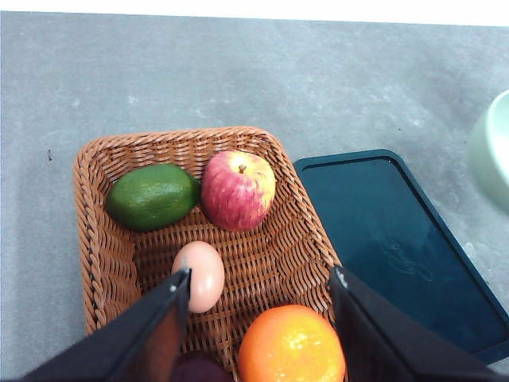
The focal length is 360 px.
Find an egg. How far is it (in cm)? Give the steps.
Location: (199, 256)
Edge pixels: (186, 244), (214, 304)
Size in the image = √((214 - 186)² + (304 - 244)²) = 66 px
Physical size ≈ 5.5 cm
Distance from the camera = focal length · physical size / size in the image = 360 · 5.5 / 66 = 30.0 cm
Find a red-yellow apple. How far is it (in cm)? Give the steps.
Location: (239, 181)
Edge pixels: (227, 229), (246, 153)
Size in the image = √((246 - 227)² + (229 - 153)²) = 78 px
Physical size ≈ 7.5 cm
Distance from the camera = focal length · physical size / size in the image = 360 · 7.5 / 78 = 34.6 cm
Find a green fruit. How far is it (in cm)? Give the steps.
Location: (153, 196)
Edge pixels: (106, 209), (199, 185)
Size in the image = √((199 - 106)² + (209 - 185)²) = 96 px
Physical size ≈ 8.4 cm
Distance from the camera = focal length · physical size / size in the image = 360 · 8.4 / 96 = 31.5 cm
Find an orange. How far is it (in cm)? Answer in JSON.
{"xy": [290, 344], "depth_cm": 25.3}
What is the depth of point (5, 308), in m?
0.29
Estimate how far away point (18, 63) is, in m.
0.46
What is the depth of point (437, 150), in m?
0.54
